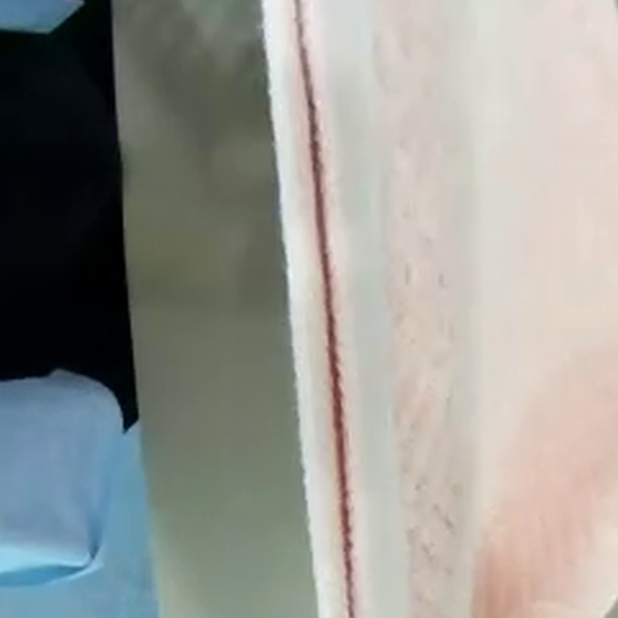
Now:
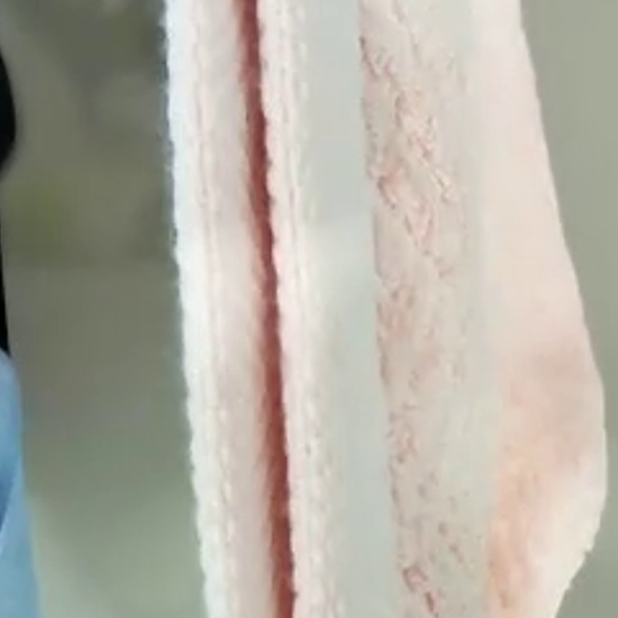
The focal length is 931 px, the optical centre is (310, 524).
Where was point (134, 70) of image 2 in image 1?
[244, 128]
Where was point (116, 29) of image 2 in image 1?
[228, 88]
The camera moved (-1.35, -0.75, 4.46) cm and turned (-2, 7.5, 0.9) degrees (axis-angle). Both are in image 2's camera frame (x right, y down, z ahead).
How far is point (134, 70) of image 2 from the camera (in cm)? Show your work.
In image 1: (244, 128)
Lens distortion: too large to triangulate
Depth ~ 46.5 cm
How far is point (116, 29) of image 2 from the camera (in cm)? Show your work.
In image 1: (228, 88)
Lens distortion: too large to triangulate
Depth ~ 46.0 cm
